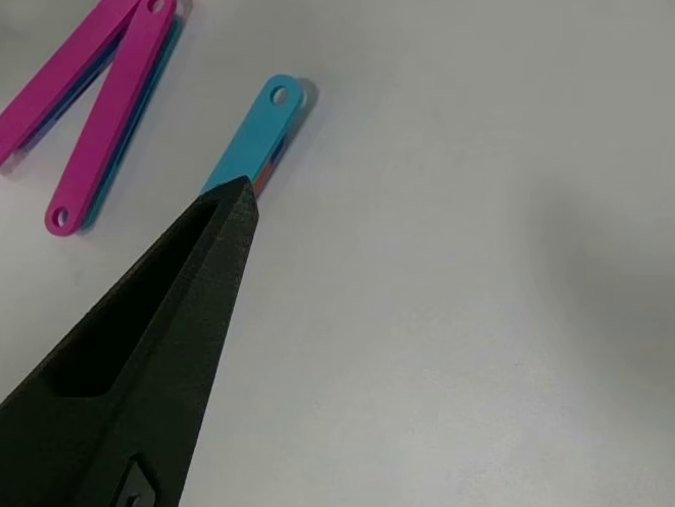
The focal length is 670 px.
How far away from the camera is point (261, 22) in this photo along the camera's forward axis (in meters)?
0.33

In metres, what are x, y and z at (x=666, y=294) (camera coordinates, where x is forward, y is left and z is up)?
(0.228, -0.120, -0.016)

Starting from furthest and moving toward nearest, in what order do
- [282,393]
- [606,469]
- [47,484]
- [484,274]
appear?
[282,393]
[484,274]
[606,469]
[47,484]

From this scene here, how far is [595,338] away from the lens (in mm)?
236

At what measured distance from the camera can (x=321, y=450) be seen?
0.28m

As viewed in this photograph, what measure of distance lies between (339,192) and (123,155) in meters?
0.12

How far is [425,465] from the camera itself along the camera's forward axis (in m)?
0.26

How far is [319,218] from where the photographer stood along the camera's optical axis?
0.964 feet

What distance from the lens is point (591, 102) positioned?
0.822 feet

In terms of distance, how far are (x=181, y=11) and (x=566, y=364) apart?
25.3 centimetres

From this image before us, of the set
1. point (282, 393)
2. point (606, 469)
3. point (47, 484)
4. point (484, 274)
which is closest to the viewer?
point (47, 484)

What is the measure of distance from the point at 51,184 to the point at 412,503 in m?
0.24

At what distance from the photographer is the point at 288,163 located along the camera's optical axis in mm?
305

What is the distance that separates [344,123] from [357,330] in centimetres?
9.1

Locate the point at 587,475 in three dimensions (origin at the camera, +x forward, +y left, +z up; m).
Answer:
(0.230, -0.090, -0.080)

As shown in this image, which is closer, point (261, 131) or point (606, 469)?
point (606, 469)

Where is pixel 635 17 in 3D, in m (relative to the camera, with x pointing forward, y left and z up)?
(0.248, -0.120, 0.095)

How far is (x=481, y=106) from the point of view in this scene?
0.27m

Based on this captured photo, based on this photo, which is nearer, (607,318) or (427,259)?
(607,318)

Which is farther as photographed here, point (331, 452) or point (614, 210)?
point (331, 452)

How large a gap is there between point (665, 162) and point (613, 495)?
124mm

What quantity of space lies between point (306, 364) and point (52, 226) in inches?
5.70

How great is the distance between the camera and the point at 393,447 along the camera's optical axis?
26.3cm
